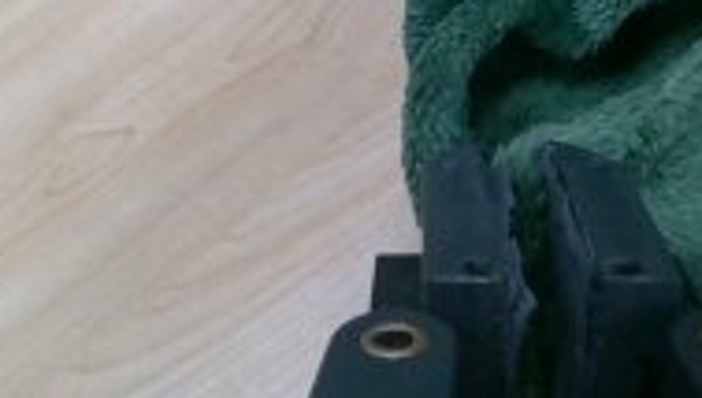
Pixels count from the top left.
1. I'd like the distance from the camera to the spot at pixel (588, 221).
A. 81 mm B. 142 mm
A. 81 mm
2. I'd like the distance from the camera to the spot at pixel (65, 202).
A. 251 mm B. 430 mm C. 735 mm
A. 251 mm
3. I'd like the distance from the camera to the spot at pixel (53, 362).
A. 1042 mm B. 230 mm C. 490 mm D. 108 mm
B. 230 mm
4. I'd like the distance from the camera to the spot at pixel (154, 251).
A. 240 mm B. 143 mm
A. 240 mm
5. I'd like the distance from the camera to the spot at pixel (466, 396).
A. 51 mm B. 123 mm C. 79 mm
C. 79 mm
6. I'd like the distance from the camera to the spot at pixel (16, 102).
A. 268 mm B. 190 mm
A. 268 mm
